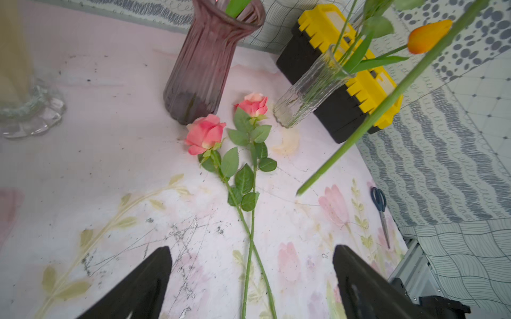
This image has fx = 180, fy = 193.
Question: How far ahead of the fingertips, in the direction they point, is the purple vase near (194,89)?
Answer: 23 cm.

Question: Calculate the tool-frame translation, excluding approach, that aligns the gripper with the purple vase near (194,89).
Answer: 9 cm to the left and 5 cm up.

